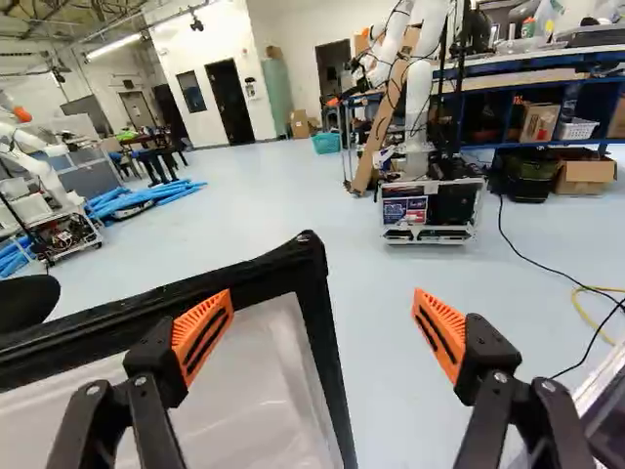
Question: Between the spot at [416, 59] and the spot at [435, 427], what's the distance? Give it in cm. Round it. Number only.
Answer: 166

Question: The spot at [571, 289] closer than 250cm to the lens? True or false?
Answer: True

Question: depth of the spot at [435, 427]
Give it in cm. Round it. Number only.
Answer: 73

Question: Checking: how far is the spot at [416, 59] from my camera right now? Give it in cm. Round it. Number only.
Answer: 124

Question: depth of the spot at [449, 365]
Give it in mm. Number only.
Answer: 129

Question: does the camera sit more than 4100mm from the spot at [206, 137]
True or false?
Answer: True

